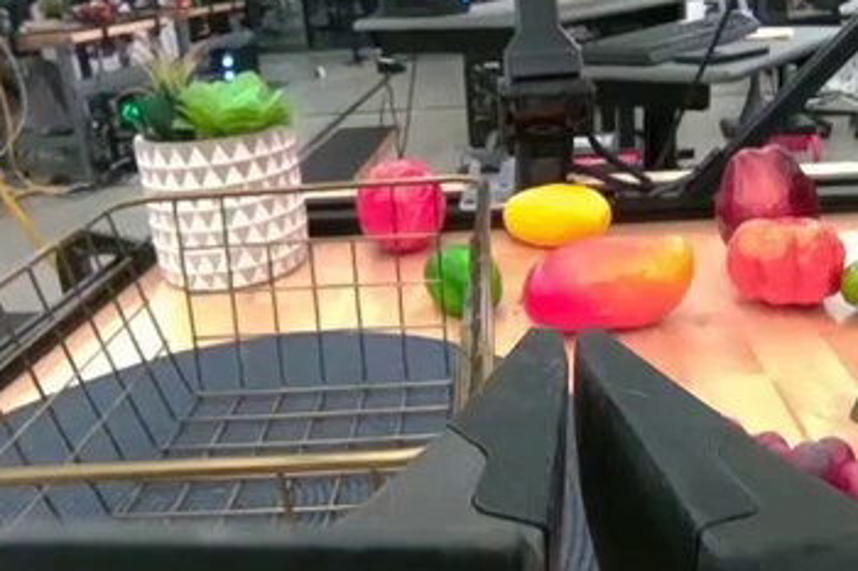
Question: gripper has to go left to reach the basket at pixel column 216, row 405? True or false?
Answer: True

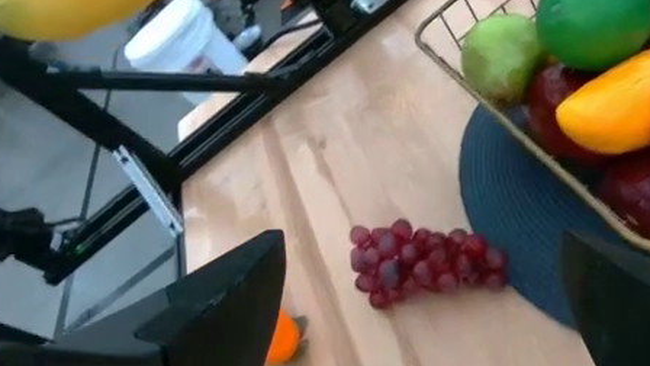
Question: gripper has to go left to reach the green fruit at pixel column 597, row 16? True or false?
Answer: False

